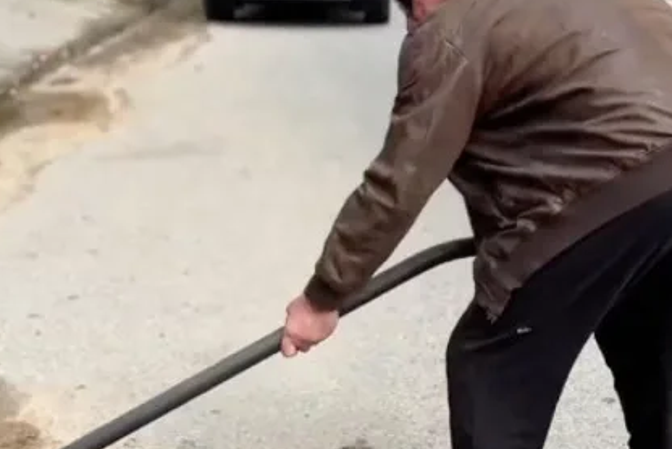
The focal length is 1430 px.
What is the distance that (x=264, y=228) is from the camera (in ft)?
23.3

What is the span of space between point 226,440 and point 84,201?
3304 mm

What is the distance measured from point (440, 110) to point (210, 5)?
45.6 feet

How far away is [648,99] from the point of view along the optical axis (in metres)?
3.06

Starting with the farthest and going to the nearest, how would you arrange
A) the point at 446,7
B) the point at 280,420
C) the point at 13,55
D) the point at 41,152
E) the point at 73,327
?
the point at 13,55
the point at 41,152
the point at 73,327
the point at 280,420
the point at 446,7

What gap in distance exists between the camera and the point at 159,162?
861 centimetres

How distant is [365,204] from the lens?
121 inches

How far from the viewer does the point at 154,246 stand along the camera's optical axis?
6699 mm

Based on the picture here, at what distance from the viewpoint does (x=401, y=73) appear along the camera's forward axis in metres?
3.09

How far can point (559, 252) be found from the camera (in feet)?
10.2

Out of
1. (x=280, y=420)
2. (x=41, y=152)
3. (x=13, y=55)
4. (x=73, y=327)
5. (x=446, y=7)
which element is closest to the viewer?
(x=446, y=7)

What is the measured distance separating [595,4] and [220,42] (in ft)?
38.6

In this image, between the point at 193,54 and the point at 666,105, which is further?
the point at 193,54

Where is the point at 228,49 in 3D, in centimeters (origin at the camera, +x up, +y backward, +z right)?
(174, -1417, -107)

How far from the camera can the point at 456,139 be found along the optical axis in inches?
118

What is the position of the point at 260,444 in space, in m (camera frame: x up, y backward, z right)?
(-0.69, -4.46, -0.24)

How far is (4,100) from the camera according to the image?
10.8m

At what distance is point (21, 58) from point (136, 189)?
4846 millimetres

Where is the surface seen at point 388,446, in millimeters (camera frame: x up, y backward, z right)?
(-702, -4494, 166)

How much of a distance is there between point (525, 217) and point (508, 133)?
187 mm

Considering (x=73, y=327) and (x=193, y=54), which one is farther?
(x=193, y=54)

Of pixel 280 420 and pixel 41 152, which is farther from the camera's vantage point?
pixel 41 152

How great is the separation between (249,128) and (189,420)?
5.35 m
